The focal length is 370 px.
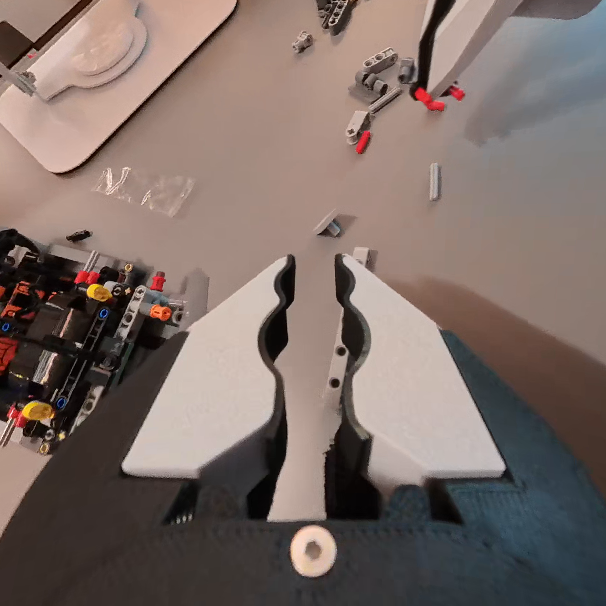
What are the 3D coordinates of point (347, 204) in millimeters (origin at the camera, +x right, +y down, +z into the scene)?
(27, -60, 221)

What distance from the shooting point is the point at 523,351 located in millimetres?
167

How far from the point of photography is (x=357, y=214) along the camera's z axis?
0.709 feet

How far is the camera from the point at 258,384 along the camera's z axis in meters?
0.080

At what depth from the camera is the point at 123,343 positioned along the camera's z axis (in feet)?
0.629

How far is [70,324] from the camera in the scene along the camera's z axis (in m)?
0.197

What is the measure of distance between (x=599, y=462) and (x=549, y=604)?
0.139 metres

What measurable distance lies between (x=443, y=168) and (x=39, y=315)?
0.787ft

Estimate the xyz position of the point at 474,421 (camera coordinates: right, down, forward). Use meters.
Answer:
(0.033, 0.023, 0.070)

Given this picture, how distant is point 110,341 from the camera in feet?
0.642

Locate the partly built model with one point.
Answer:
[21,333]

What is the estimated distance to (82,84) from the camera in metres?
0.329

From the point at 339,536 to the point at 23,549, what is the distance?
1.80 inches

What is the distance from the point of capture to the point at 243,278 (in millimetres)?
225

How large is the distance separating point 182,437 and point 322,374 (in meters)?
0.127
